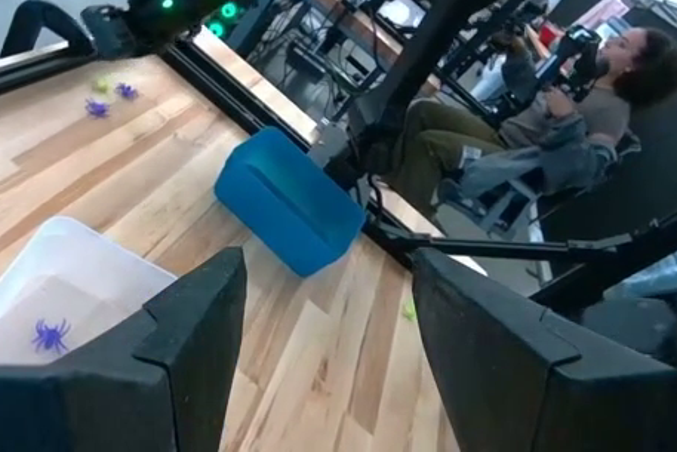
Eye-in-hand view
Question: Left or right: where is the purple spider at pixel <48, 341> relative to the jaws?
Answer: Left.

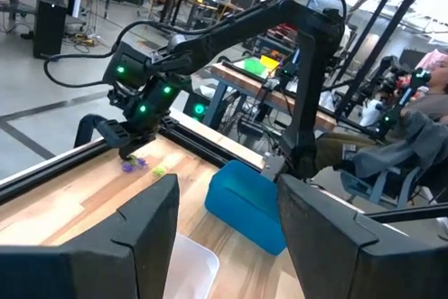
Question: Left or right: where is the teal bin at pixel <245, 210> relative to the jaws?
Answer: Right.

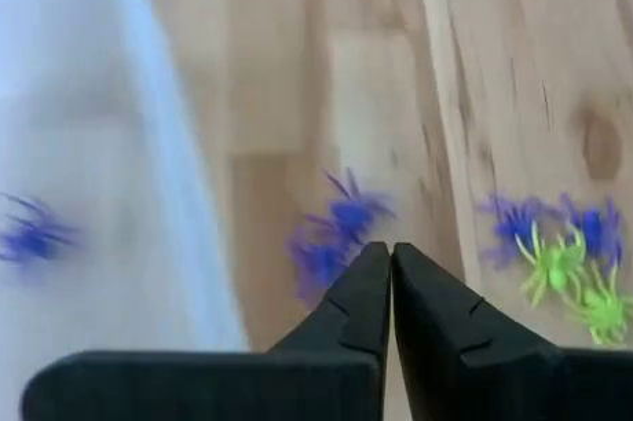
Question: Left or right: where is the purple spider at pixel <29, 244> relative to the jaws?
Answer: Left.

